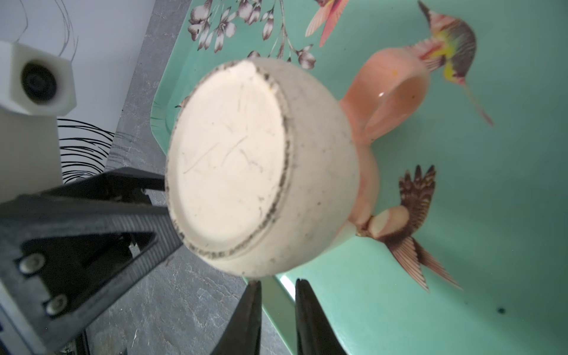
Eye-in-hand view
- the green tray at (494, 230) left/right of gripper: right
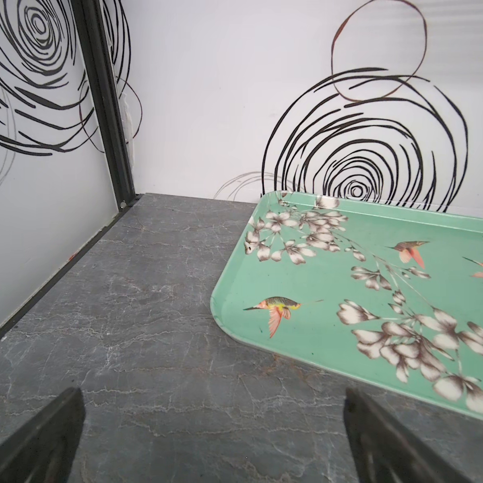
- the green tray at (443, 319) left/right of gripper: right
